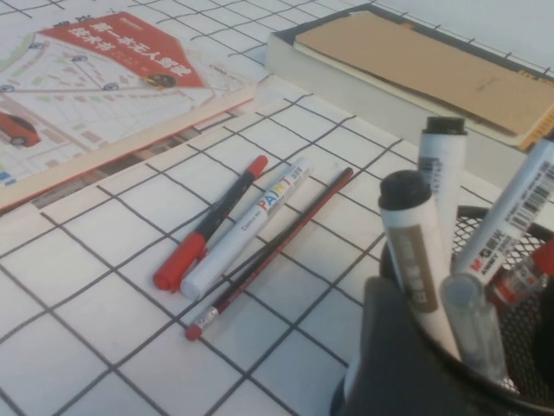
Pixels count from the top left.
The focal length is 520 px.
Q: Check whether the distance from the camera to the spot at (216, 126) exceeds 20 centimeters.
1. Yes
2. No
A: 1. Yes
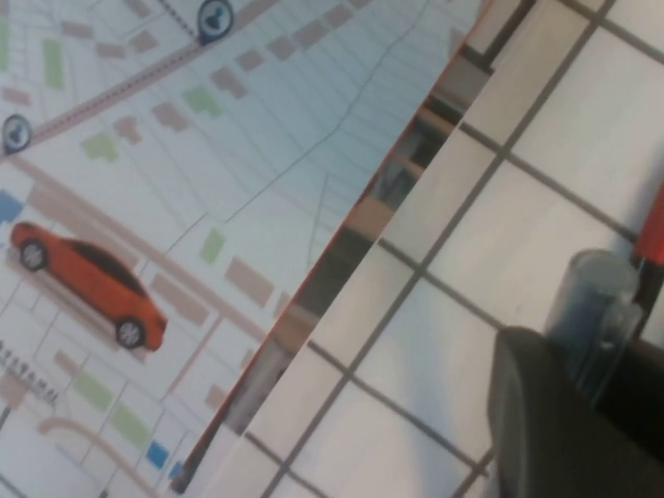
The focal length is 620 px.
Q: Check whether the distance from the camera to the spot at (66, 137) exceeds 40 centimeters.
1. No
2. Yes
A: 1. No
